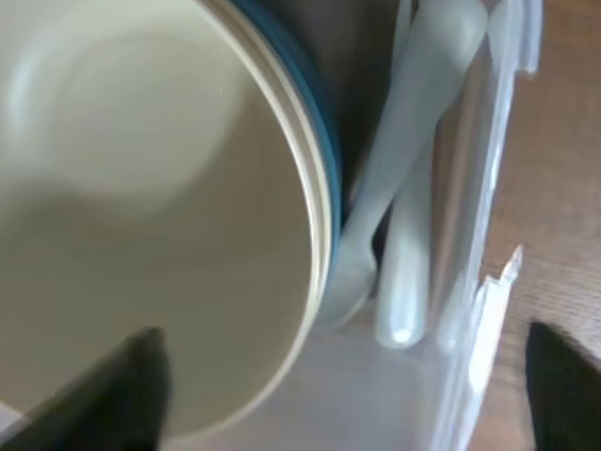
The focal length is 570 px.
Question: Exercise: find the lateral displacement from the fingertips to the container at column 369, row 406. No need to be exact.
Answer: 0.02m to the right

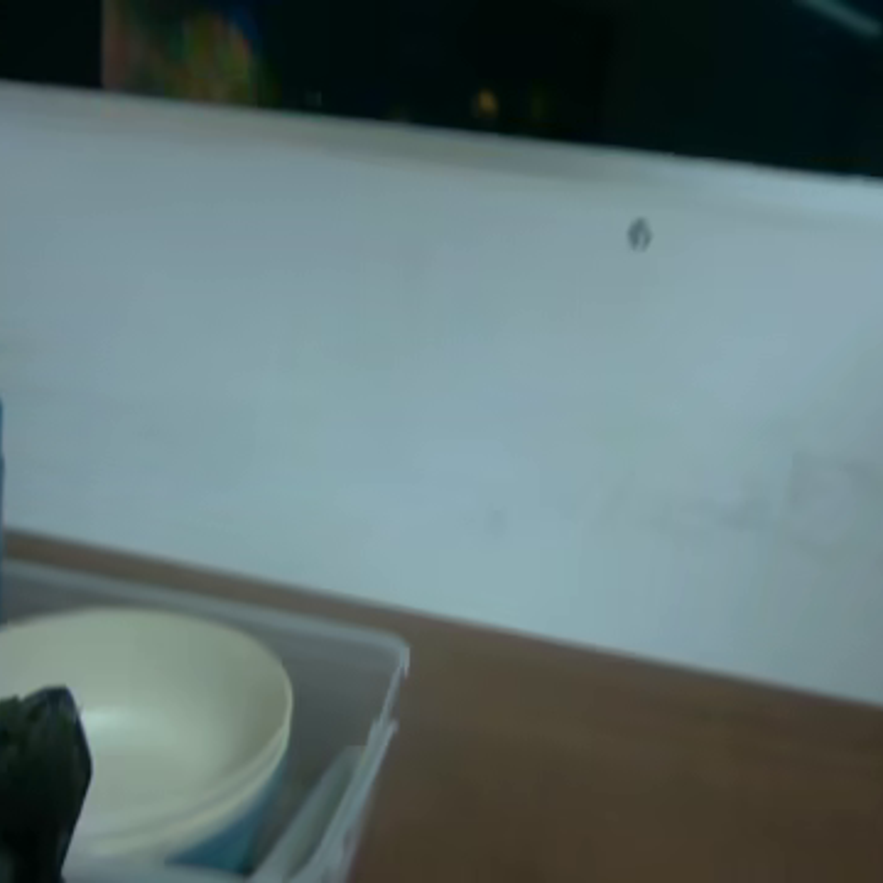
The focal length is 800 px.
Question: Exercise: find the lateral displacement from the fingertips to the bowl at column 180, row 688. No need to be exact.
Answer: 0.16m to the left

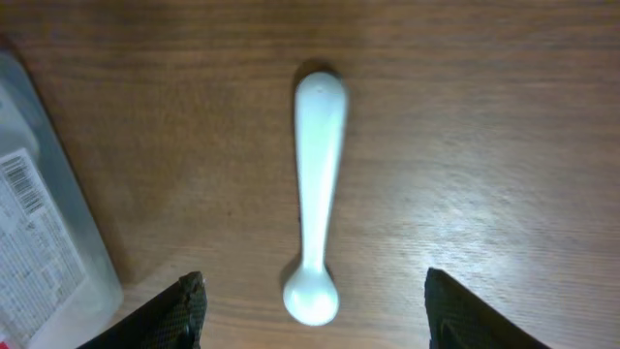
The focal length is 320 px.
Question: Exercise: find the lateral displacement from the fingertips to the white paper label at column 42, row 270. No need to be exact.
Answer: 0.13m to the left

